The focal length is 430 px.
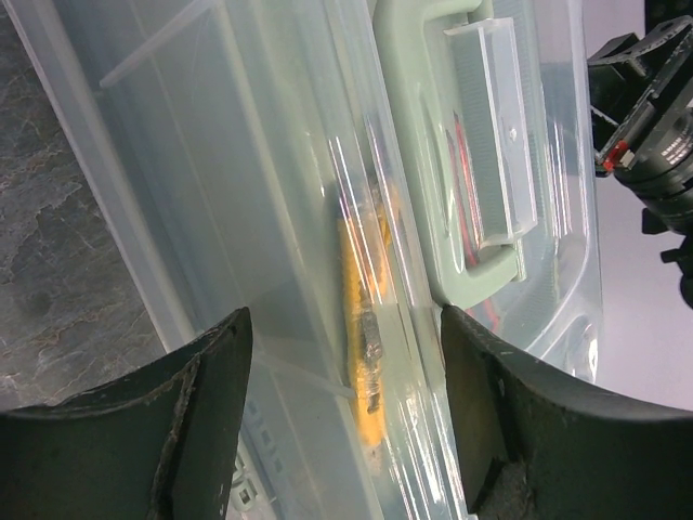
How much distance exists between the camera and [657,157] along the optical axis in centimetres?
27.3

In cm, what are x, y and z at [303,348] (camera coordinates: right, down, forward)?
(-1.6, 2.9, 14.1)

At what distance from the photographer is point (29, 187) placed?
0.768 feet

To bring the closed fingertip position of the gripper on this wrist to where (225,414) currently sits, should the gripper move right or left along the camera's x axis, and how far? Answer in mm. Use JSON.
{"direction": "left", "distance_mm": 32}

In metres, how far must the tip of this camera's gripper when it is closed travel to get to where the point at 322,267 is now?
0.03

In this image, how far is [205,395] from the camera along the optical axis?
96mm

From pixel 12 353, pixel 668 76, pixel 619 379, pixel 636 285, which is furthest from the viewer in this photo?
pixel 619 379

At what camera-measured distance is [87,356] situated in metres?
0.26

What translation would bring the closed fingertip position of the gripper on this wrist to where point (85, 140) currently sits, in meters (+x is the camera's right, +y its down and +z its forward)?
(-0.152, -0.089, 0.093)

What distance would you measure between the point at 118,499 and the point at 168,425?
0.57 inches

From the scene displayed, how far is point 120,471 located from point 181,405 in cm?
2.1

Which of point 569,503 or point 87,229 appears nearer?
point 569,503

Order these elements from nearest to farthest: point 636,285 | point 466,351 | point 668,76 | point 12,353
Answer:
point 466,351, point 12,353, point 668,76, point 636,285

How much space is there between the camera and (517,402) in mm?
79

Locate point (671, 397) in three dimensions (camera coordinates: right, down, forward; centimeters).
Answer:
(55.9, 23.8, 73.6)

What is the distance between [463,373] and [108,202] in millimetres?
238

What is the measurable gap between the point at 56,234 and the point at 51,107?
0.07m

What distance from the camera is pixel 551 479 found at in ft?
0.22

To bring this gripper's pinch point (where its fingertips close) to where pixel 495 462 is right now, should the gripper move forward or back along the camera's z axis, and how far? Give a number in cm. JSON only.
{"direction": "back", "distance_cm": 5.8}

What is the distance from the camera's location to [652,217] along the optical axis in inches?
13.53

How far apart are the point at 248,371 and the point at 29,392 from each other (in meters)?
0.19

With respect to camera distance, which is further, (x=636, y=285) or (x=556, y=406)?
(x=636, y=285)

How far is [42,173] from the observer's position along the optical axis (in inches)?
9.34

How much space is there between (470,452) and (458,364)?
0.91 inches

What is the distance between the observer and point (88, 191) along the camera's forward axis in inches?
9.95

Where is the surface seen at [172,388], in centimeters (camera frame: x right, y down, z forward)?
(-3.5, 2.4, 8.1)

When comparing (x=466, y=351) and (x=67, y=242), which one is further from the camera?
(x=67, y=242)
